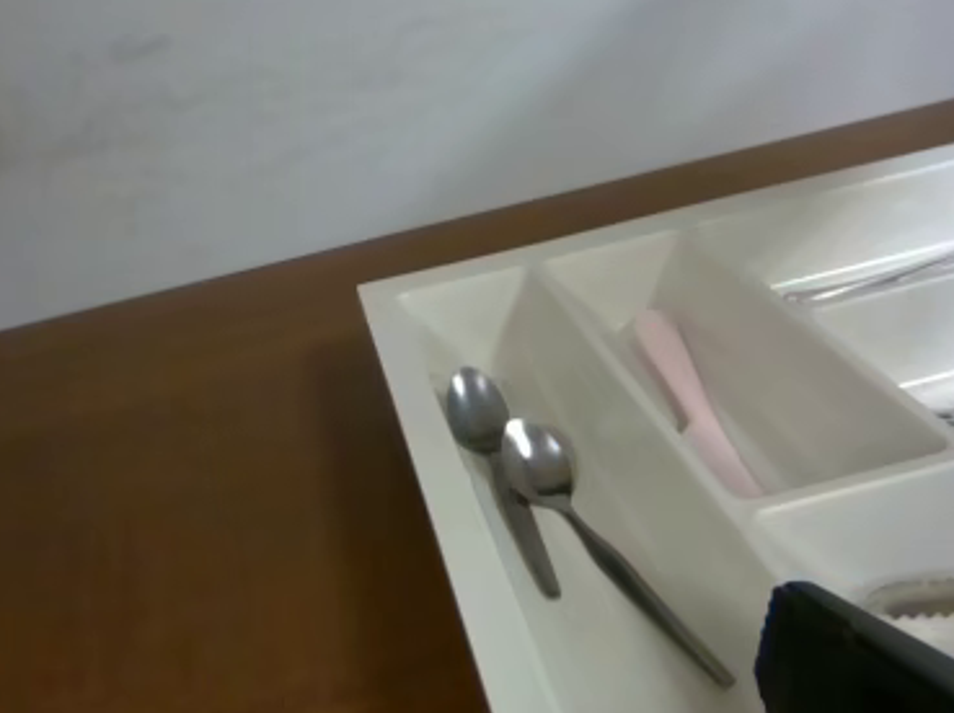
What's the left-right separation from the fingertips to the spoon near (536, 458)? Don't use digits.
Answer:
Right by seven centimetres
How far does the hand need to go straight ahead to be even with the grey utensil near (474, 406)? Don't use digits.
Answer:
Twenty-seven centimetres
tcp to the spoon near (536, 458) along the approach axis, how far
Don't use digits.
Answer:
Twenty-two centimetres
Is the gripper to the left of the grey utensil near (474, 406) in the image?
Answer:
Yes
